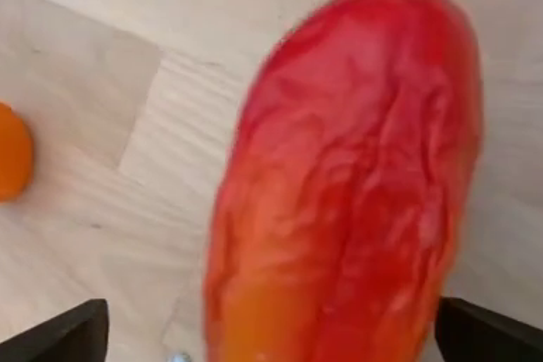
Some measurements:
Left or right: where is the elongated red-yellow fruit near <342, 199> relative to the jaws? Right.
